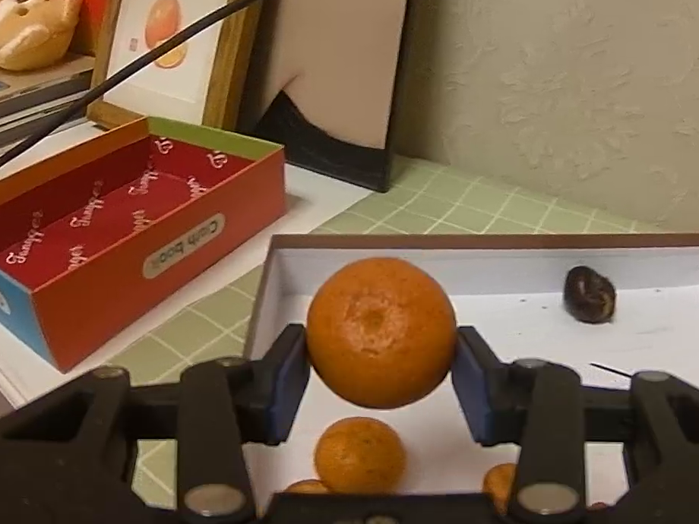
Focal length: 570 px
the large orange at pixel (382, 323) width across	1.5 in
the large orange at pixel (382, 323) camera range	5.4 in
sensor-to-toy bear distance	24.0 in
